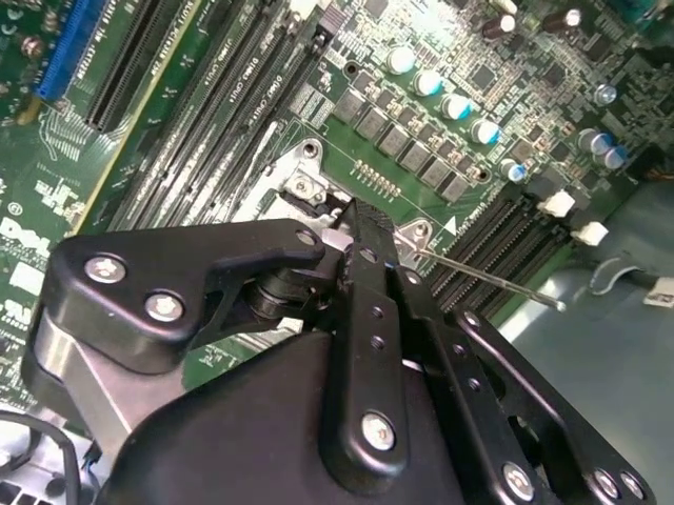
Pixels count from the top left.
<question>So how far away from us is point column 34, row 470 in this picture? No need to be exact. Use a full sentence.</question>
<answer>Point column 34, row 470 has a depth from the camera of 24cm.</answer>
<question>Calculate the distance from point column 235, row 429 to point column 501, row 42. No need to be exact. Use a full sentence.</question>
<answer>A string stretched from point column 235, row 429 to point column 501, row 42 would measure 15cm.</answer>
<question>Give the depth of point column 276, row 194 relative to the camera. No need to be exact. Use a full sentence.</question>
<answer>Point column 276, row 194 is at a depth of 16cm.</answer>
